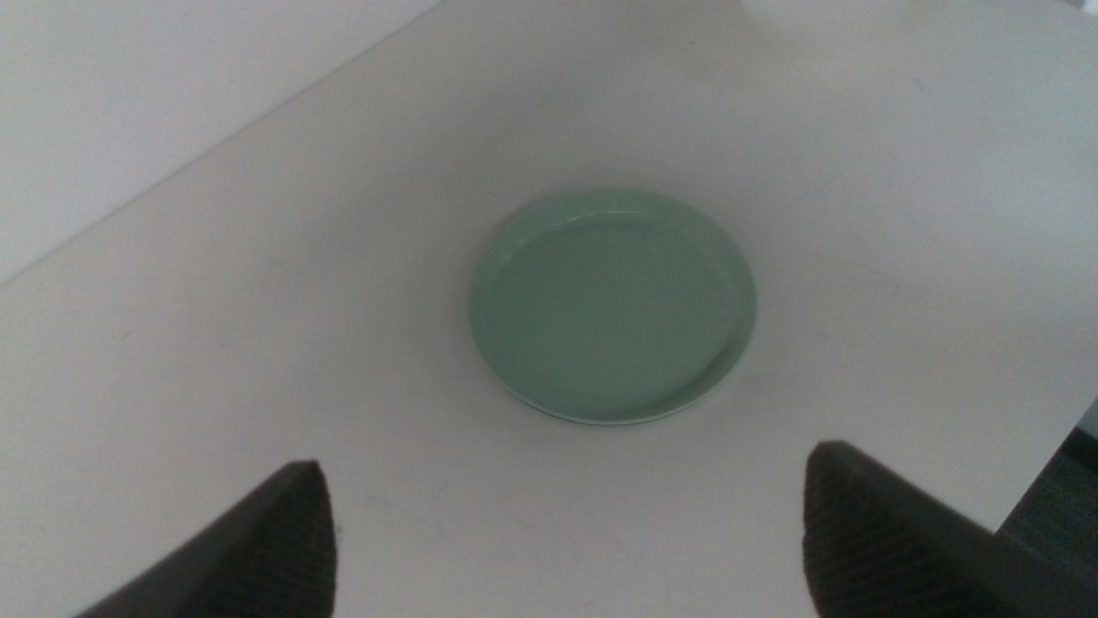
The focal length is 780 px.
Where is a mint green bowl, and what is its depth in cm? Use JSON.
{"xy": [611, 294], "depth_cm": 53.6}
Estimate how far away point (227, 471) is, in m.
0.484
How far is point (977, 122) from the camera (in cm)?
59.0
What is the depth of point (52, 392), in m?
0.527
